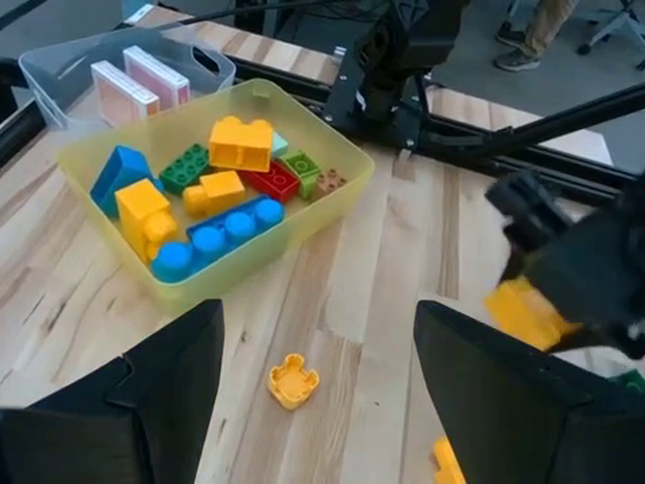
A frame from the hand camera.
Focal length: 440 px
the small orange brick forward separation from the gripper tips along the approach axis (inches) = 7.7
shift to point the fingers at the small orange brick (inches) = left: 0.2, down: 6.5
